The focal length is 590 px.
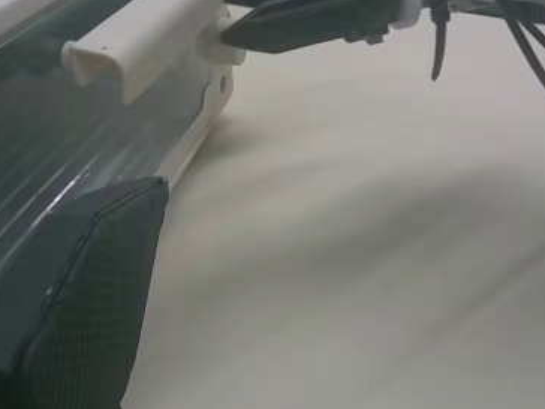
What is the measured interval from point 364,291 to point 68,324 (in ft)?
0.933

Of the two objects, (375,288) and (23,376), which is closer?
(23,376)

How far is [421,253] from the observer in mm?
361

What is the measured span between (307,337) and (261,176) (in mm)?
148

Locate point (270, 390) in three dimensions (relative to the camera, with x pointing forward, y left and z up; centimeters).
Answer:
(29.3, 0.0, -9.0)

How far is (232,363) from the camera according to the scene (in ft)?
1.006

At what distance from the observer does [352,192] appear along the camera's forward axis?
411mm

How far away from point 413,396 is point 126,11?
0.225 metres

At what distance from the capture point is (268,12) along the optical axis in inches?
12.28

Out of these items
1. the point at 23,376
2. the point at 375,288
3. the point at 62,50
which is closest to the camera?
the point at 23,376

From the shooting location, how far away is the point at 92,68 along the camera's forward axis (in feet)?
0.799

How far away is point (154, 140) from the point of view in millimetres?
352

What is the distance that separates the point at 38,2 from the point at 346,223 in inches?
9.01

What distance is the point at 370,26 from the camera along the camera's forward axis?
0.308 metres

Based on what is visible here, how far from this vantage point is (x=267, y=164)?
0.440m

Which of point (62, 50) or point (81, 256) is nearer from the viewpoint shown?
point (81, 256)

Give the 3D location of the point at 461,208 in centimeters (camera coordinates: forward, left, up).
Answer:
(39.1, -12.8, -0.3)

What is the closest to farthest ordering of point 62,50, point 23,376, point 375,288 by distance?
point 23,376, point 62,50, point 375,288

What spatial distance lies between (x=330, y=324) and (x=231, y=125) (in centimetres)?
21.7

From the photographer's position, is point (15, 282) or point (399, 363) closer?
point (15, 282)

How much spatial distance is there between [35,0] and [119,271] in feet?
0.583

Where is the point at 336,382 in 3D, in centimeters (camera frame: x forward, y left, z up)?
(29.5, -3.2, -8.8)

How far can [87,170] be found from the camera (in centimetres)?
29.6
